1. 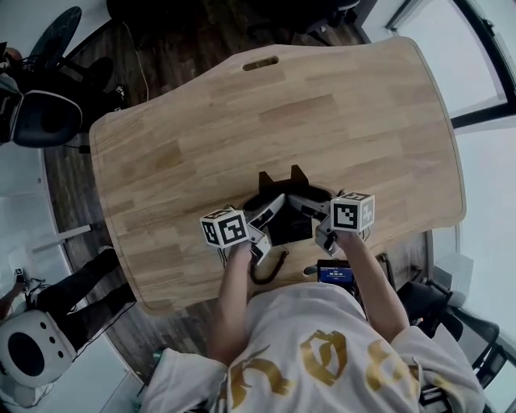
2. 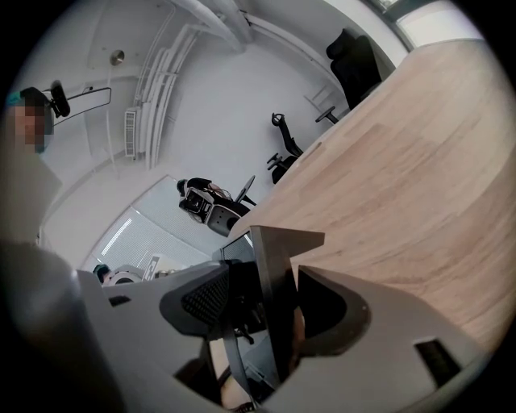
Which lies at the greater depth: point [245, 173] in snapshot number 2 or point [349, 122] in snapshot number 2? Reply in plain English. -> Point [245, 173] in snapshot number 2 is further away.
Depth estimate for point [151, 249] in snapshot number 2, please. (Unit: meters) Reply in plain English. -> Somewhere near 1.61 metres.
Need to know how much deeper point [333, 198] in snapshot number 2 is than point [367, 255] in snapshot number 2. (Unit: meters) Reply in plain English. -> Just about 0.10 metres.
